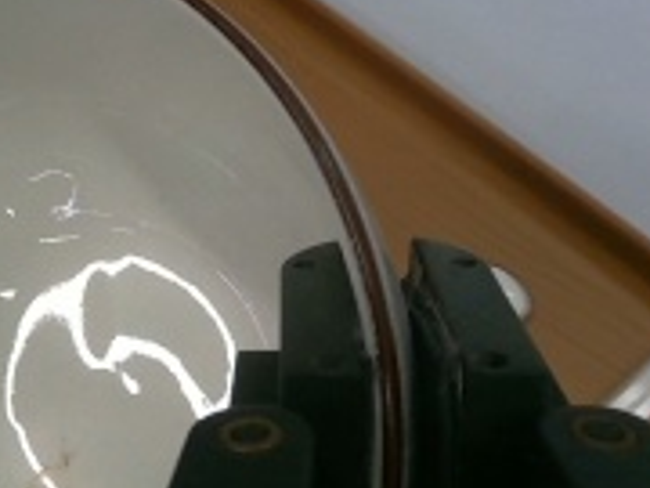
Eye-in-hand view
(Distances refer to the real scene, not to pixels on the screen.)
Judging from the image, how far is the spot at (586, 131) from the spot at (41, 439)? Roughly is fine.

0.16 meters

Judging from the image, how far is the spot at (500, 475) from the spot at (630, 280)? Roughly is fine.

0.13 meters

Judging from the image, how far is the spot at (474, 197) from the spot at (232, 229)? Roughly is fine.

0.08 meters

Out of the spot at (586, 131) and the spot at (211, 186), which one is the farther away?

the spot at (586, 131)

Range to the spot at (232, 229)? Roughly is fine.

0.15 meters

